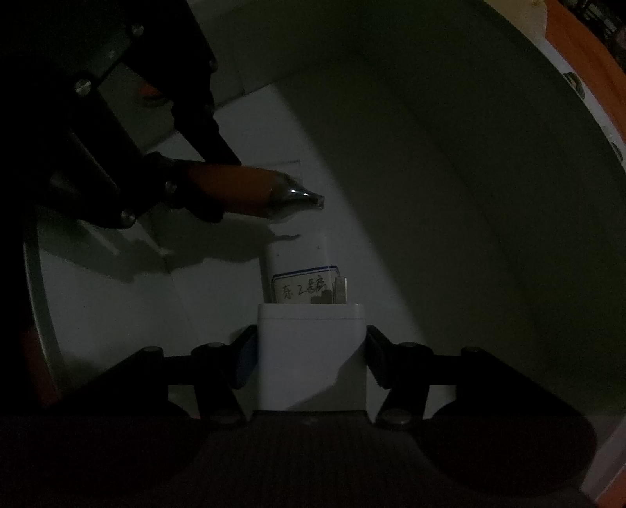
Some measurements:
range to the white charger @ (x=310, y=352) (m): 0.11
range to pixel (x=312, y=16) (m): 0.17
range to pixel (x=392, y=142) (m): 0.20
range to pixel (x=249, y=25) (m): 0.16
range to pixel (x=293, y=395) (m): 0.11
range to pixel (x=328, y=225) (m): 0.19
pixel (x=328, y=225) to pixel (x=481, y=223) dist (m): 0.11
